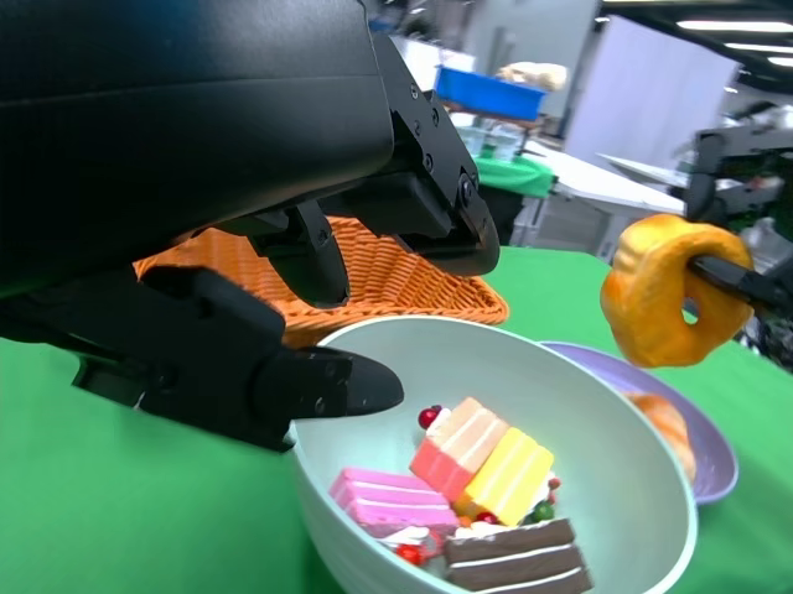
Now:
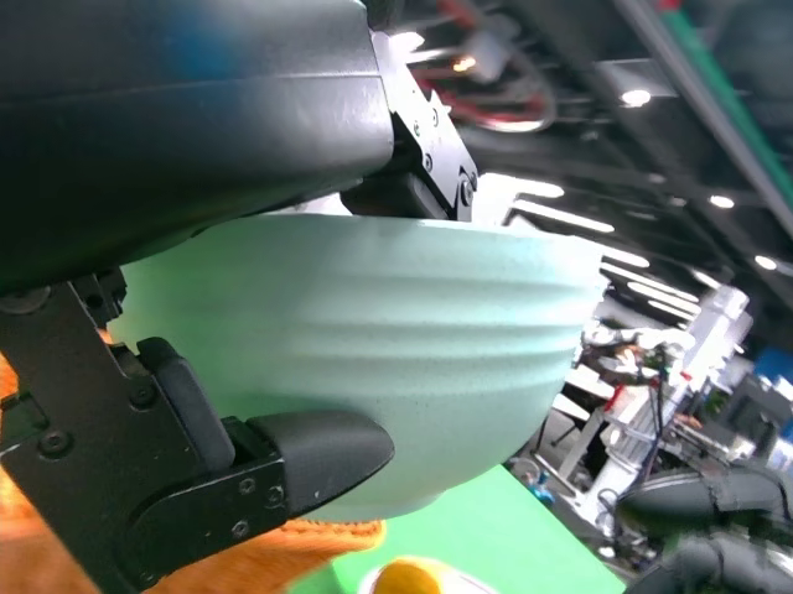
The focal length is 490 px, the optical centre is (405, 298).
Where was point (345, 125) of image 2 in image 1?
moved
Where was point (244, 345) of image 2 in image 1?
hidden
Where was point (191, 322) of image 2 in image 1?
hidden
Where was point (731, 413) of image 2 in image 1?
out of view
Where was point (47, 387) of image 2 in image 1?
on the gripper
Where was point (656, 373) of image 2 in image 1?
out of view
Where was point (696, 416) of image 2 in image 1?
out of view
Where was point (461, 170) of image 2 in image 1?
on the gripper
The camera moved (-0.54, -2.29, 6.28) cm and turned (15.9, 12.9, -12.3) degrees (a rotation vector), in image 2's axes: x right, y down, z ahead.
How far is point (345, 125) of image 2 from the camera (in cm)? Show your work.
Same point in image 1: it moved, so can't triangulate
Depth ≈ 6.3 cm
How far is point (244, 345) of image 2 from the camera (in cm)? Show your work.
Same point in image 1: hidden, so can't triangulate
Depth ≈ 9.5 cm
